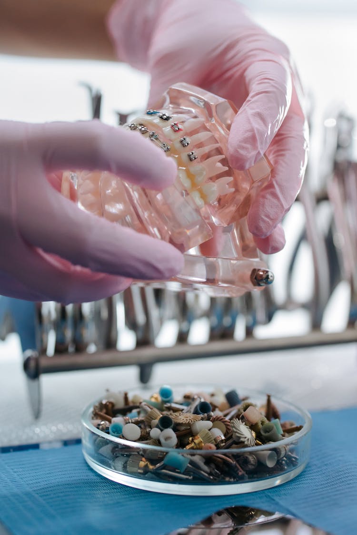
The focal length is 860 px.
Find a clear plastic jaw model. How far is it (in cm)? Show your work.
Position in the image: (190, 196)
Edge pixels: (147, 111), (240, 294)
Span in the image = sqrt((240 - 147)^2 + (294 - 111)^2) = 205 px
Real span ≈ 8.6 cm
Distance = focal length * real span / span in the image = 860 * 8.6 / 205 = 36.1 cm
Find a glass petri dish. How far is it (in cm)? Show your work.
Position in the image: (200, 461)
Edge pixels: (84, 456), (309, 452)
Span in the image = sqrt((309 - 84)^2 + (456 - 452)^2) = 225 px
Real span ≈ 9.7 cm
Distance = focal length * real span / span in the image = 860 * 9.7 / 225 = 37.1 cm
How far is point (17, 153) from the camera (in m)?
0.321
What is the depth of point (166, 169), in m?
0.322
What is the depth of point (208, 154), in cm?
36.0
